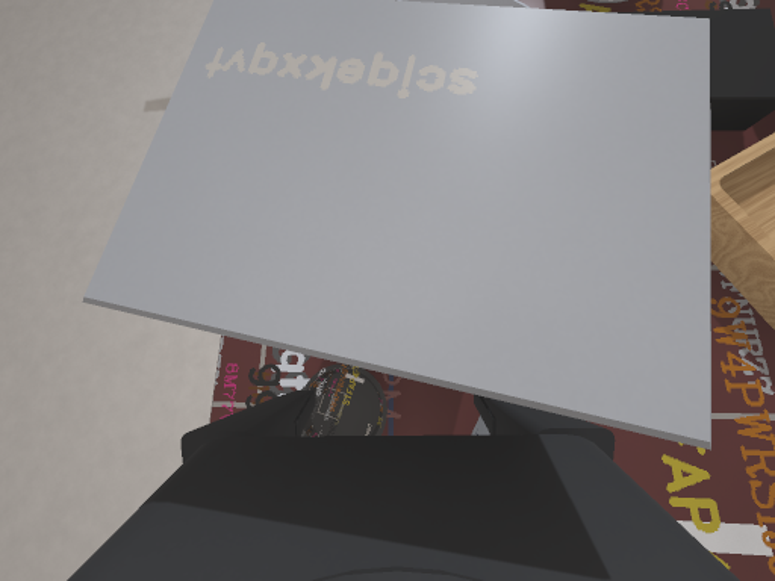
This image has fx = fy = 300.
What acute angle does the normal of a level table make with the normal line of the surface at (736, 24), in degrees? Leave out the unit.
0
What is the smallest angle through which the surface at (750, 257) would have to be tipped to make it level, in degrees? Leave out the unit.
90
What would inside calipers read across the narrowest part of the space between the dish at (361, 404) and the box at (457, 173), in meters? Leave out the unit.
0.009
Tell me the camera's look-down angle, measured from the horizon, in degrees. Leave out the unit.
76
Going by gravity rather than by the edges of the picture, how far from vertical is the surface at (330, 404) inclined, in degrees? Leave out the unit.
90
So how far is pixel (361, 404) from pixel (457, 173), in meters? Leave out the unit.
0.165
